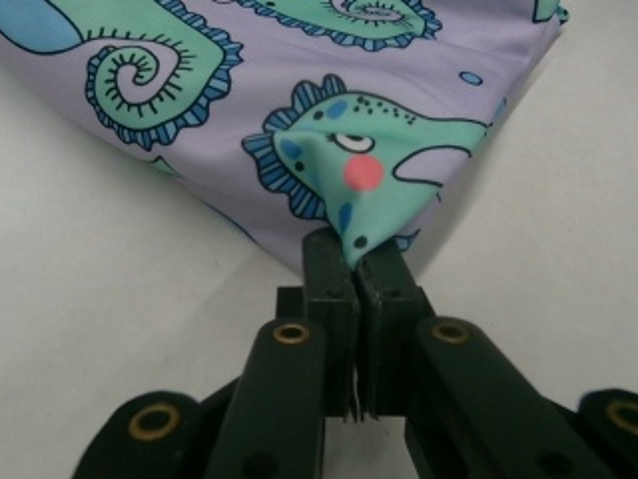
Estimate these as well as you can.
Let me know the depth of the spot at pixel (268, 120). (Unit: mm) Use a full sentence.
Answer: The spot at pixel (268, 120) is at a depth of 99mm.
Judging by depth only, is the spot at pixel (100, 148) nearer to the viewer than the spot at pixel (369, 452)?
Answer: No.
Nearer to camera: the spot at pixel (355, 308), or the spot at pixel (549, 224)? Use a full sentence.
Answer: In the depth comparison of the spot at pixel (355, 308) and the spot at pixel (549, 224), the closer one is the spot at pixel (355, 308).
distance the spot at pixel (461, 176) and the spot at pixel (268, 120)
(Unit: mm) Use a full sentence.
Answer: The spot at pixel (461, 176) and the spot at pixel (268, 120) sit about 66mm from each other.
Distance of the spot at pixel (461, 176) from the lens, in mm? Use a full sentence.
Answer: Relative to the camera, the spot at pixel (461, 176) sits at a depth of 134mm.
